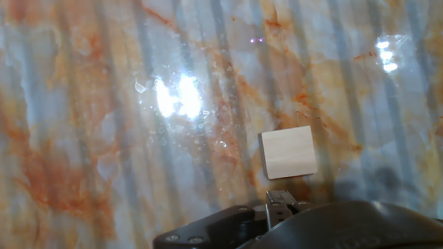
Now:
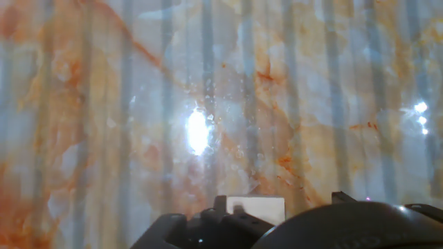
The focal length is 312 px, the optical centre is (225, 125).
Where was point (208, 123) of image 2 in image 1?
[228, 74]
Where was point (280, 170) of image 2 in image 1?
[298, 106]
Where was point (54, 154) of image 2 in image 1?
[93, 124]
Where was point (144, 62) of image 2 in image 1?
[158, 26]
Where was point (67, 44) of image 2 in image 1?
[81, 19]
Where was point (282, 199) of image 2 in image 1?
[308, 127]
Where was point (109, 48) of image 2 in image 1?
[123, 18]
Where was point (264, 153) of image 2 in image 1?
[282, 93]
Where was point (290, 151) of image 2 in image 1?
[304, 88]
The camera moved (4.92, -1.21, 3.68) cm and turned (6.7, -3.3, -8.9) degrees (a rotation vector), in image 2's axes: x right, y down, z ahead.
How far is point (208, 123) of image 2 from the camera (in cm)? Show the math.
In image 1: (228, 74)
Lens distortion: small
With the camera's turn undone = (228, 74) rotated by (-6.7, 3.3, 8.9) degrees = (251, 113)
Shift in x = 251 − 208 = 43 px
Pixels from centre = 251 − 225 = 26 px
Depth = (focal length × move right − pixels from centre × move ahead) / shift = (312 × 4.92 − 26 × 3.68) / 43 = (1535.04 − 95.68) / 43 = 1439.36 / 43 = 33.5 cm
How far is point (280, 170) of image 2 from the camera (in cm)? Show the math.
In image 1: (298, 106)
Lens distortion: small
With the camera's turn undone = (298, 106) rotated by (-6.7, 3.3, 8.9) degrees = (317, 156)
Shift in x = 317 − 280 = 37 px
Pixels from centre = 317 − 225 = 92 px
Depth = (focal length × move right − pixels from centre × move ahead) / shift = (312 × 4.92 − 92 × 3.68) / 37 = (1535.04 − 338.56) / 37 = 1196.48 / 37 = 32.3 cm
